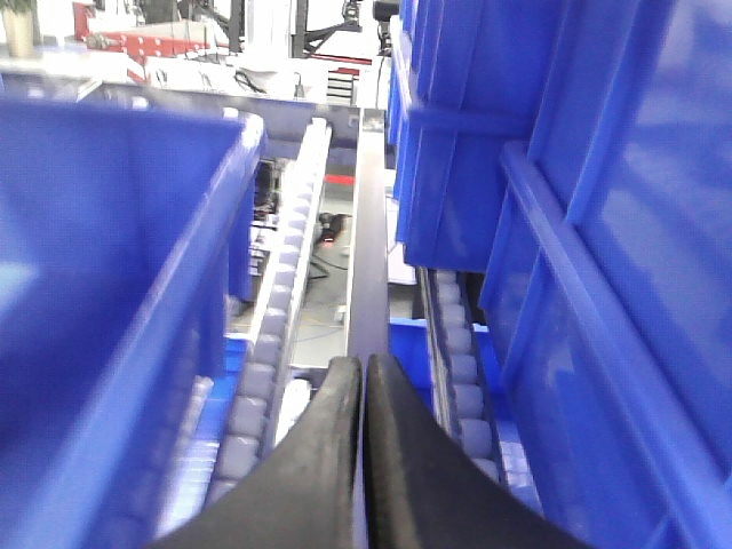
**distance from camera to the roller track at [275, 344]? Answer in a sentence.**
The roller track at [275, 344] is at a depth of 49.5 cm.

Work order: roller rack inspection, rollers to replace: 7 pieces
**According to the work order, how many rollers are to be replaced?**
The work order says 7 pieces are to be replaced.

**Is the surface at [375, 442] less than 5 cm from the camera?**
No

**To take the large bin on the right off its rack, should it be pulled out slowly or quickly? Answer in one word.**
Slowly

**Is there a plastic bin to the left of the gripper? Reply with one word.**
Yes

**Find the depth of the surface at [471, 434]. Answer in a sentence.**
Looking through the camera, the surface at [471, 434] is about 43.2 cm away.

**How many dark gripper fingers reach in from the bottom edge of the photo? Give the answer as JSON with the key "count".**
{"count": 2}

